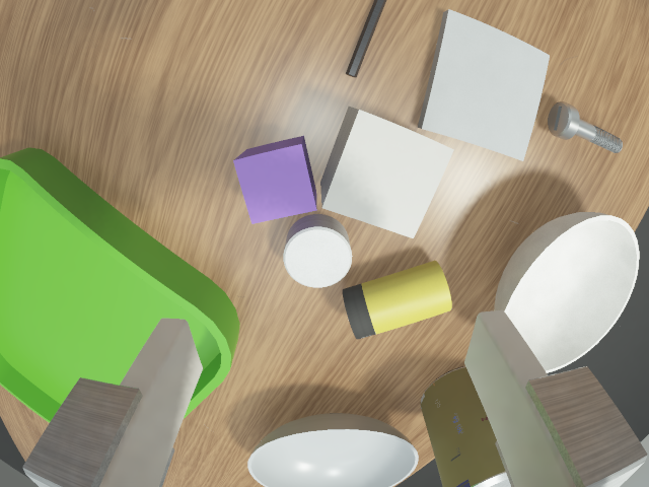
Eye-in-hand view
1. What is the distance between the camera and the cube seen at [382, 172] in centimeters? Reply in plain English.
From where the picture was taken, the cube seen at [382, 172] is about 13.8 centimeters away.
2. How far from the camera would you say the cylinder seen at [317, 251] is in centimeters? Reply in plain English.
The distance between the lens and the cylinder seen at [317, 251] is 17.9 centimeters.
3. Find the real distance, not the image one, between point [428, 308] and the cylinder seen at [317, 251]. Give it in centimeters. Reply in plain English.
The actual distance between point [428, 308] and the cylinder seen at [317, 251] is close to 7.2 centimeters.
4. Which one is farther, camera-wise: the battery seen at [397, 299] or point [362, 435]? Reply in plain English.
Of the battery seen at [397, 299] and point [362, 435], the one sitting further away is point [362, 435].
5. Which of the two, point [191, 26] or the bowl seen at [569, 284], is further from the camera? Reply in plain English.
Of the two, point [191, 26] and the bowl seen at [569, 284], the farther is the bowl seen at [569, 284].
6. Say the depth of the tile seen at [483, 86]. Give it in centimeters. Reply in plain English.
The camera is separated from the tile seen at [483, 86] by 15.4 centimeters.
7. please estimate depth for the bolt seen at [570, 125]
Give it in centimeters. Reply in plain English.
From where the picture was taken, the bolt seen at [570, 125] is about 14.8 centimeters away.
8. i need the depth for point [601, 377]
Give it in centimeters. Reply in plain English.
Seen from the camera, point [601, 377] lies at a depth of 129.7 centimeters.
